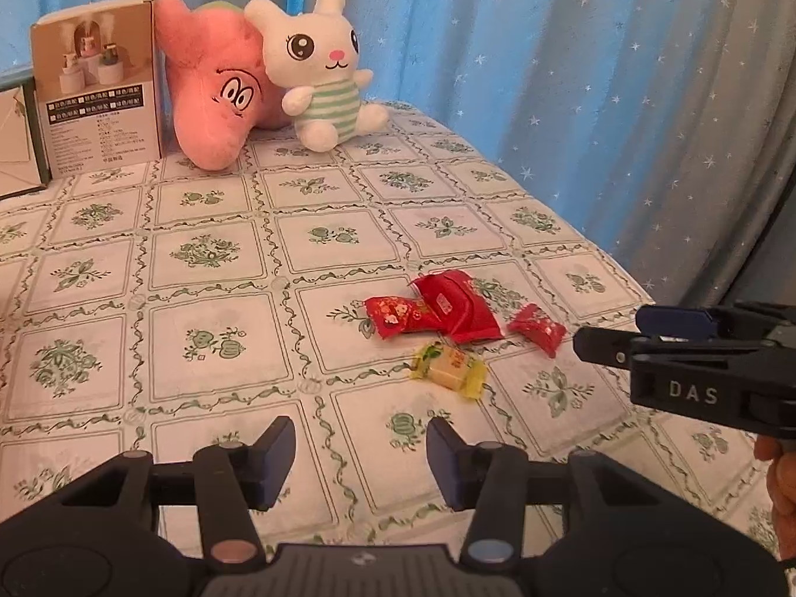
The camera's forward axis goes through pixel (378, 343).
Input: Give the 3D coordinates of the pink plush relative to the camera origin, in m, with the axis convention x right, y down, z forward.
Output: [-0.147, -0.237, 0.400]
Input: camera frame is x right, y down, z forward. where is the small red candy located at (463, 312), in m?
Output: [0.063, -0.004, 0.272]
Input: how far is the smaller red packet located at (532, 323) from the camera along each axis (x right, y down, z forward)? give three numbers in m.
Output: [0.114, 0.003, 0.281]
